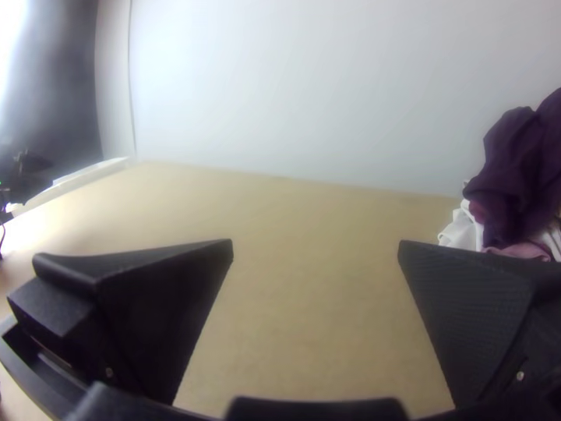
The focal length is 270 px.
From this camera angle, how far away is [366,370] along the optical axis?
0.189 metres

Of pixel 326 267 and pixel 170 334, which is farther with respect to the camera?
pixel 326 267

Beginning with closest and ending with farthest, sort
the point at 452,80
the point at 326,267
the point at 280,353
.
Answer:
the point at 280,353 → the point at 326,267 → the point at 452,80

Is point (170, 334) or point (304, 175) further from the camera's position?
point (304, 175)

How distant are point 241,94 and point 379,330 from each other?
0.744m

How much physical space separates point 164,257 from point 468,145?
645 millimetres

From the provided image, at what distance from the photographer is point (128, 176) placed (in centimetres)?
76.5

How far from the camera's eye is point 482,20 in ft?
1.148

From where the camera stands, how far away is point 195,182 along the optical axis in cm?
66.1

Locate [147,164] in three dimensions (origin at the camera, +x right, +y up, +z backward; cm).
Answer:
(-48.9, 15.0, -88.2)

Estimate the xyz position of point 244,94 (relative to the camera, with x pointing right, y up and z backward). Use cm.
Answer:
(-11.8, 34.6, -75.6)

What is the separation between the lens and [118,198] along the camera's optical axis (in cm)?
59.2

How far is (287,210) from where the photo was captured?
0.487m

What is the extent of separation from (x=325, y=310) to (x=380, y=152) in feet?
1.556

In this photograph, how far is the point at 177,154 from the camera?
1.032 meters

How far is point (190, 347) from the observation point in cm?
8.3

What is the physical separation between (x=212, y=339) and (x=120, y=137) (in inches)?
57.61
